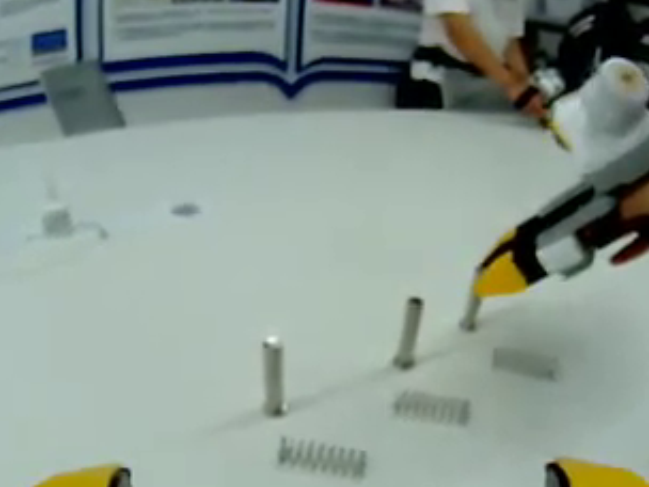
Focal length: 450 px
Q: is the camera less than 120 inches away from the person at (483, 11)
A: Yep
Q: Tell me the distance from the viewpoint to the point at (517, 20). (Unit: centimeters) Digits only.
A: 147.1
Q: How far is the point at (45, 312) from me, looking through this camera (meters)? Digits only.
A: 0.356
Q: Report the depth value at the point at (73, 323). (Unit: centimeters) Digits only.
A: 34.8
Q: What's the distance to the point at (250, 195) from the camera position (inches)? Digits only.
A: 24.8
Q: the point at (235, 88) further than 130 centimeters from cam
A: Yep
